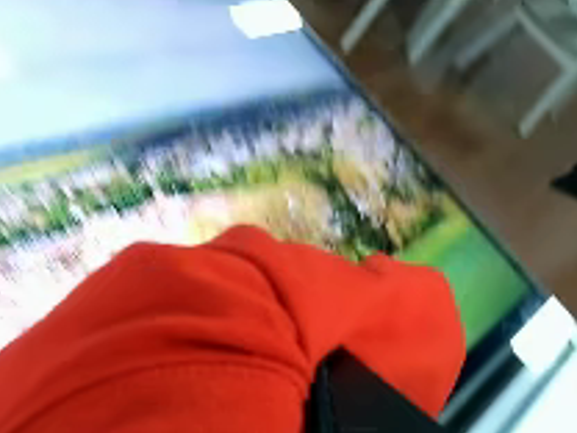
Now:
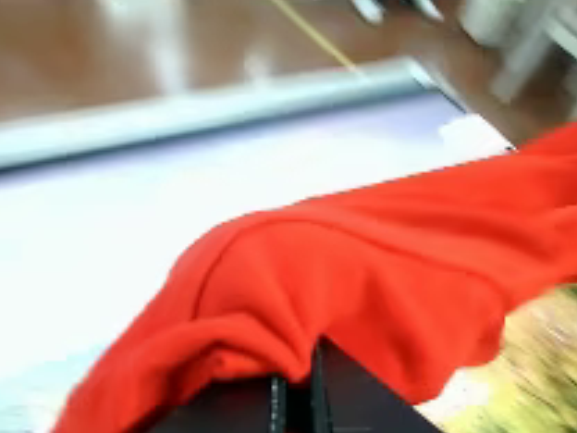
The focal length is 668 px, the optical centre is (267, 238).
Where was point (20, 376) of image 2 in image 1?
out of view
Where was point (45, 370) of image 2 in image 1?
out of view
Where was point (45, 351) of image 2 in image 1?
out of view
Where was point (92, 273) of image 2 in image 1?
out of view
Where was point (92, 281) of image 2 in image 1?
out of view
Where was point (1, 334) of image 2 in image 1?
out of view
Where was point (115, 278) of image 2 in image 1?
out of view
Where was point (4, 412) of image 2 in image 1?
out of view
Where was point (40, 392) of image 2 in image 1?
out of view
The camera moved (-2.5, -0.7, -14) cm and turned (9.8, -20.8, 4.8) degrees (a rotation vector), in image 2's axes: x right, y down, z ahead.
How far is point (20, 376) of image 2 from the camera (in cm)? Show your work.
In image 1: out of view, so can't triangulate
Depth by eye ≈ 74.7 cm
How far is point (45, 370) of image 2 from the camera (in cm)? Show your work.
In image 1: out of view, so can't triangulate
Depth by eye ≈ 75.7 cm
